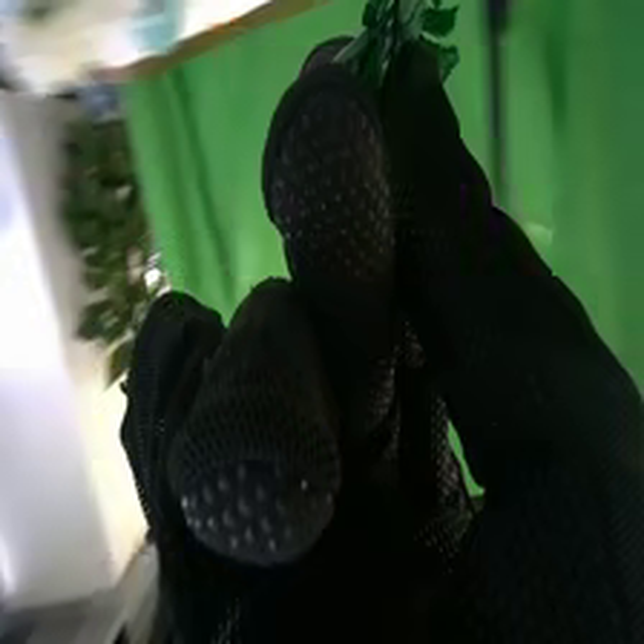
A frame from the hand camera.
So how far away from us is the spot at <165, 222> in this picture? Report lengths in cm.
137 cm

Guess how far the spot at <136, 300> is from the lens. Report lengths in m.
2.89 m

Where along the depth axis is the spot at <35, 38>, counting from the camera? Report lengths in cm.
26 cm

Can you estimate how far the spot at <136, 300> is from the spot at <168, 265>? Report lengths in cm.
181 cm

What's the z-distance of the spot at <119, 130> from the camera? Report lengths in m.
2.69 m

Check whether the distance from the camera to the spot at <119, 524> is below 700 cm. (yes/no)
yes

